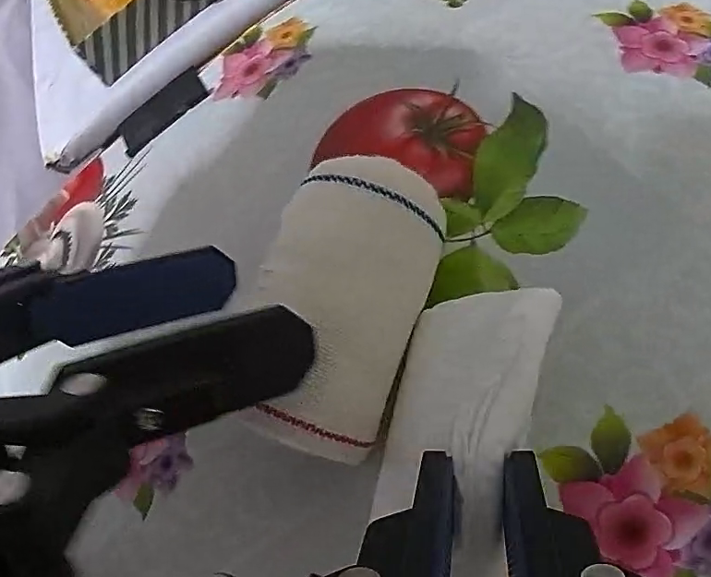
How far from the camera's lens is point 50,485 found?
73mm

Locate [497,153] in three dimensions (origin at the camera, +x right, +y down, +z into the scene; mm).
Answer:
(47, -47, 187)

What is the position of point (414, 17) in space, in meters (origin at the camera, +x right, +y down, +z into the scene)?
(0.021, -0.122, 0.235)

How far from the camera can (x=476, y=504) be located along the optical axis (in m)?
0.112

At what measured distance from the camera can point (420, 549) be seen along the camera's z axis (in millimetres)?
84

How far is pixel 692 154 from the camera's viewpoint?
16.1cm

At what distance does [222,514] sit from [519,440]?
10.0cm

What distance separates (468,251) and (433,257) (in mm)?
34

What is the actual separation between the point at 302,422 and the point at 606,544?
0.083 meters

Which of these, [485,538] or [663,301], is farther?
[663,301]

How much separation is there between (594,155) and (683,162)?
3.1cm

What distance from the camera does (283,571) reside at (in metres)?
0.152

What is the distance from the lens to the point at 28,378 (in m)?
0.228

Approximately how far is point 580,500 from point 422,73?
168mm

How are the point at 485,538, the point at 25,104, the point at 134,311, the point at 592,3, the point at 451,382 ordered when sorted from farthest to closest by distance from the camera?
the point at 25,104 > the point at 592,3 > the point at 134,311 > the point at 451,382 > the point at 485,538

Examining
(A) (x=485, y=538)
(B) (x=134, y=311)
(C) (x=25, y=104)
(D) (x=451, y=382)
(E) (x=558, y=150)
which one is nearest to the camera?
(A) (x=485, y=538)

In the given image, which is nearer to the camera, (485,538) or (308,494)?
(485,538)

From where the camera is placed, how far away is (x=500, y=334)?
128 millimetres

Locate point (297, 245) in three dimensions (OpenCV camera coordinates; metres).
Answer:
(-0.014, -0.011, 0.138)

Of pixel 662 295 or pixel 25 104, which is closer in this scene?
pixel 662 295

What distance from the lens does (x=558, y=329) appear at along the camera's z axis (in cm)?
15.3

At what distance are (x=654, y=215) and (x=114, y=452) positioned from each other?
0.158 m

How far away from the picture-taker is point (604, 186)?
0.167 meters
